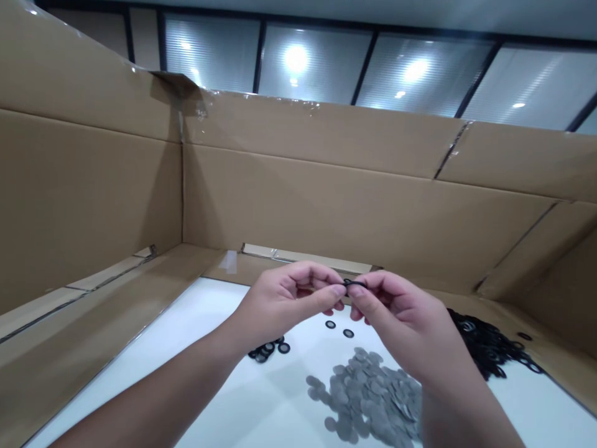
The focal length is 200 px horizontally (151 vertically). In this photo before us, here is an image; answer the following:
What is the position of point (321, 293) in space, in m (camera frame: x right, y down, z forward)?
(0.020, 0.082, 0.172)

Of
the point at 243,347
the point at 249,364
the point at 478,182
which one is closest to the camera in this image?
the point at 243,347

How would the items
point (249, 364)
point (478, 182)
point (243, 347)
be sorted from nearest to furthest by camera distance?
point (243, 347), point (249, 364), point (478, 182)

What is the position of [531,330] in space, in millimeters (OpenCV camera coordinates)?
(654, 401, 583)

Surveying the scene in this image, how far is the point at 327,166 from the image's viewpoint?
570mm

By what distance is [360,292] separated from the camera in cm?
17.7

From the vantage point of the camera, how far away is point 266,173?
1.926 feet

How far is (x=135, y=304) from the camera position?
405mm

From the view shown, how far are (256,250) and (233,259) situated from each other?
10.1cm

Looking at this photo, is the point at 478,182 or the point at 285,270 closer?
the point at 285,270

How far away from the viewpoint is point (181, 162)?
0.59m

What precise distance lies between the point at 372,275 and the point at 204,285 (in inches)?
19.06

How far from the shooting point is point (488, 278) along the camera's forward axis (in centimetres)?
68.8

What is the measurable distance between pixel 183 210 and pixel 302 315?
0.67 metres

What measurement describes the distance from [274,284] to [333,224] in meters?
0.48

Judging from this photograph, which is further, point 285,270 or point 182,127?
point 182,127

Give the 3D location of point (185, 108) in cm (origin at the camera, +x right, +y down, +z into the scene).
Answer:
(-31.2, -42.0, 53.4)

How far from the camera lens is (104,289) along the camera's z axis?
438 mm

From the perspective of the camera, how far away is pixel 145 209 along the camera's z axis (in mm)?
527

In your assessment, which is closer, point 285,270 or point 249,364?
point 285,270

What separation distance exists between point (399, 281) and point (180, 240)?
0.76 metres

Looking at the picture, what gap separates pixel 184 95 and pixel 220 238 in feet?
1.82

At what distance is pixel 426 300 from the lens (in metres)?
0.16
